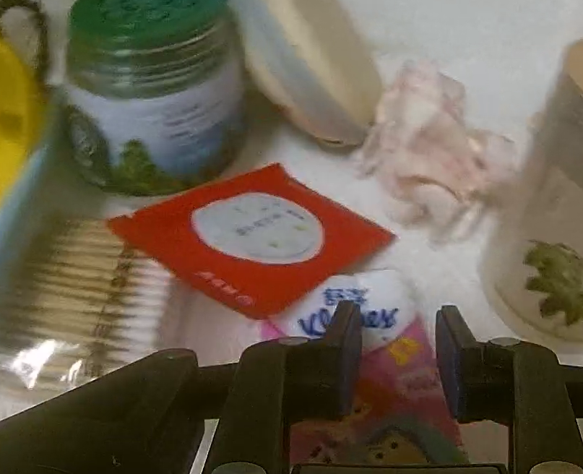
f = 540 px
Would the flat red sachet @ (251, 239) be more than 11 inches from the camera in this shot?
no

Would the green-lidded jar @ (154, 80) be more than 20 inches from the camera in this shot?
no

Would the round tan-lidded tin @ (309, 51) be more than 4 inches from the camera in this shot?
yes

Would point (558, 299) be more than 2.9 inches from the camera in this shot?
yes

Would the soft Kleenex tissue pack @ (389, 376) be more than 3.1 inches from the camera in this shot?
yes

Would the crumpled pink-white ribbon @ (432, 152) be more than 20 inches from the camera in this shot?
no

